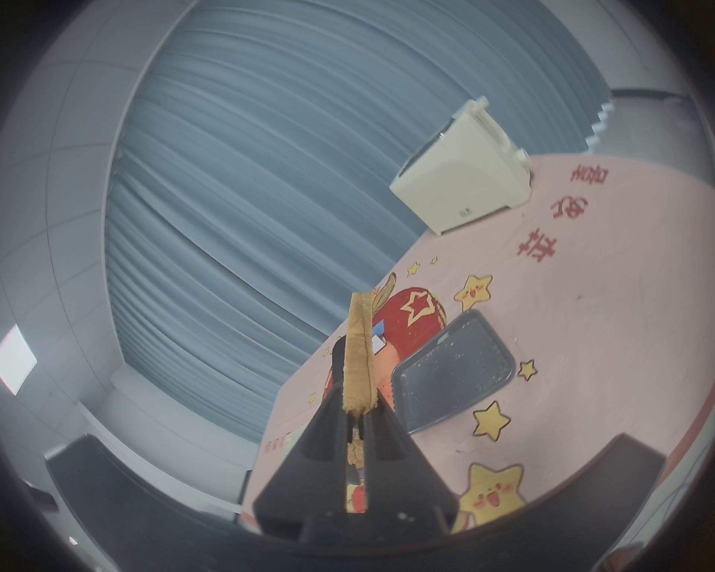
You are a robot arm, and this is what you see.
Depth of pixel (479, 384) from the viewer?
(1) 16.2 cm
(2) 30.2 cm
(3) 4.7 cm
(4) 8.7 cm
(1) 16.2 cm
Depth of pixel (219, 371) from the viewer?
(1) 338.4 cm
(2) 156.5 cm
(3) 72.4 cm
(2) 156.5 cm
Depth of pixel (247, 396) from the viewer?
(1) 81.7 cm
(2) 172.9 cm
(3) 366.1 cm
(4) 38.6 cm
(2) 172.9 cm
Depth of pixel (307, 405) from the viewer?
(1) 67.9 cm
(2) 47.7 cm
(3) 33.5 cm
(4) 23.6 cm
(2) 47.7 cm
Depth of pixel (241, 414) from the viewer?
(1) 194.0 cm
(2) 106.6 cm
(1) 194.0 cm
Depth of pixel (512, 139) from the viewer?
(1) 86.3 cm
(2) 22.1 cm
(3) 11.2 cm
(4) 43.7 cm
(2) 22.1 cm
